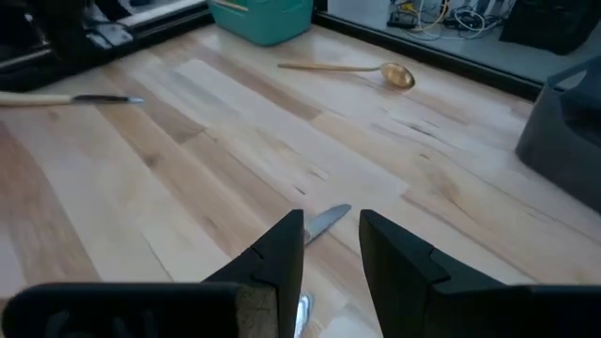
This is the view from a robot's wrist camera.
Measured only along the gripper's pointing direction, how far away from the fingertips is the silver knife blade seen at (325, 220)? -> 152 millimeters
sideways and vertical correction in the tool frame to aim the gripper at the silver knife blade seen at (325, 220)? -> 6 millimeters right, then 87 millimeters down
